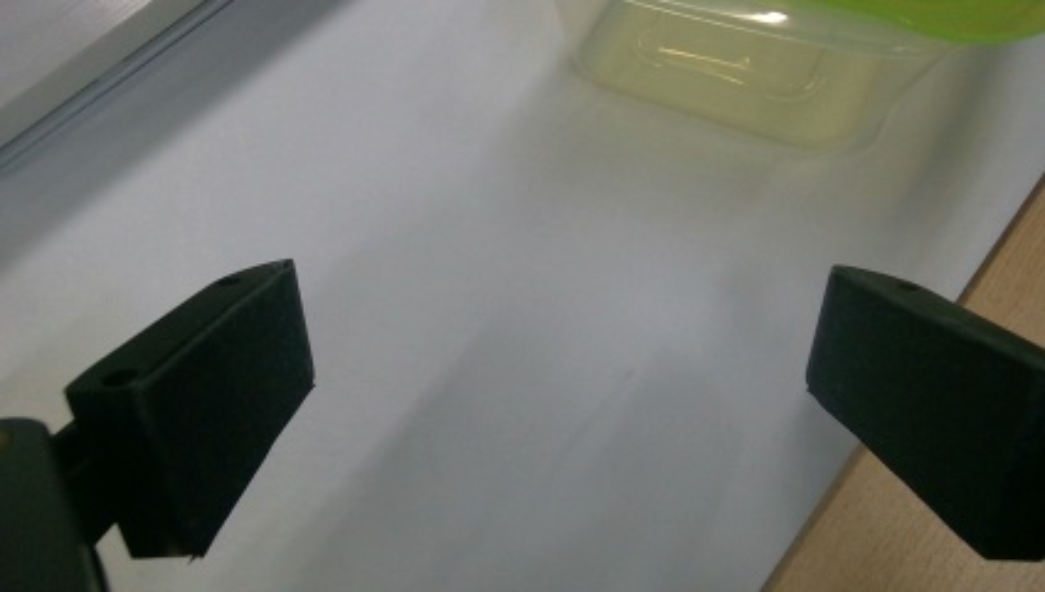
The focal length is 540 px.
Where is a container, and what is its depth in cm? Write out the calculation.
Pixel: (725, 75)
Edges: (595, 26), (895, 96)
Size in pixels = sqrt((895 - 595)^2 + (96 - 26)^2) = 308 px
Physical size ≈ 8.9 cm
Distance from the camera = focal length * physical size / size in pixels = 540 * 8.9 / 308 = 15.6 cm
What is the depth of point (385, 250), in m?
0.15
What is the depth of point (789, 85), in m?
0.15
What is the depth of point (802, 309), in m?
0.12
